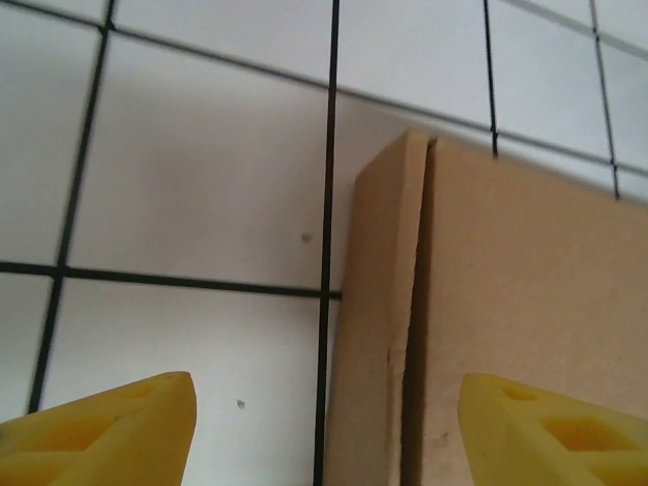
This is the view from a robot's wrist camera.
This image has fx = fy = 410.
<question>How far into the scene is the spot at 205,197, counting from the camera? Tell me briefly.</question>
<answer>The spot at 205,197 sits about 16.5 cm away.</answer>
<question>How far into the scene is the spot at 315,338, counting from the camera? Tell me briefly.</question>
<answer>The spot at 315,338 sits about 17.0 cm away.</answer>
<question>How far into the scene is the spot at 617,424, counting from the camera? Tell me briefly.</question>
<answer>The spot at 617,424 sits about 6.9 cm away.</answer>
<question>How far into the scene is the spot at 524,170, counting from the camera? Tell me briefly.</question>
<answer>The spot at 524,170 sits about 16.0 cm away.</answer>
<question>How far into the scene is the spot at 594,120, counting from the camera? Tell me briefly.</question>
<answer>The spot at 594,120 sits about 26.9 cm away.</answer>
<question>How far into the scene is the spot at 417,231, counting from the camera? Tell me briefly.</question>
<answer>The spot at 417,231 sits about 13.8 cm away.</answer>
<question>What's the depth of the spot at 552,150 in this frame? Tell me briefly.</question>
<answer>24.8 cm.</answer>
